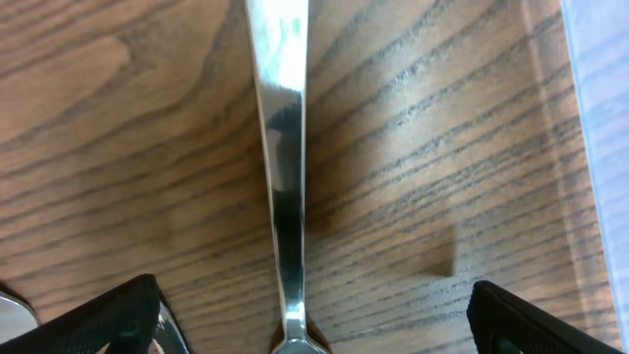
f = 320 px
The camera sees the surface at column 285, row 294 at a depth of 0.115 metres.
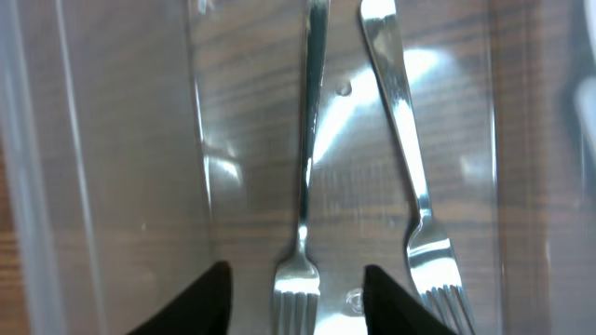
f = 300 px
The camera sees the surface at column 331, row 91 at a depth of 0.168 metres.
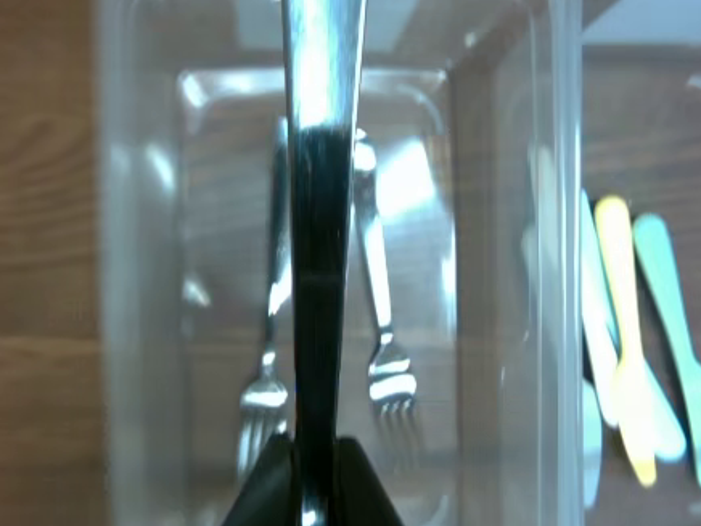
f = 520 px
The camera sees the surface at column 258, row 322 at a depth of 0.302 metres.
